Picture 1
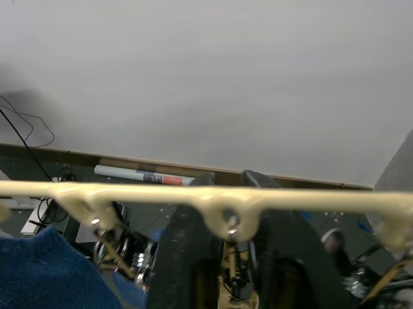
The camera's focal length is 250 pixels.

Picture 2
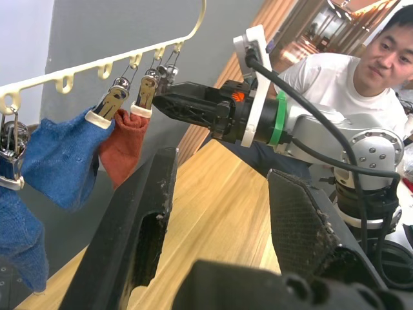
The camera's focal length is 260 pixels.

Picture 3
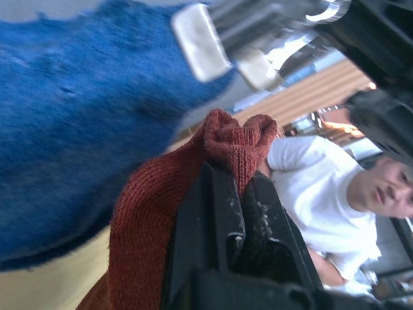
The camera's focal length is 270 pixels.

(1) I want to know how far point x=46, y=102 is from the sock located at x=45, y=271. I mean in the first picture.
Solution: about 41.5 in
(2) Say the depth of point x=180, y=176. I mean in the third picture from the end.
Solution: about 45.2 in
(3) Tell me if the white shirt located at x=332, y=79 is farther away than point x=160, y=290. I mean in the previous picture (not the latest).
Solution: yes
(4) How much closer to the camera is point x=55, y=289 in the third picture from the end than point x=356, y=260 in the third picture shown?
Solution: 29.4 in
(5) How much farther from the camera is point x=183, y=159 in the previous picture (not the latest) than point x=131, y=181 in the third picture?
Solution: 22.9 in
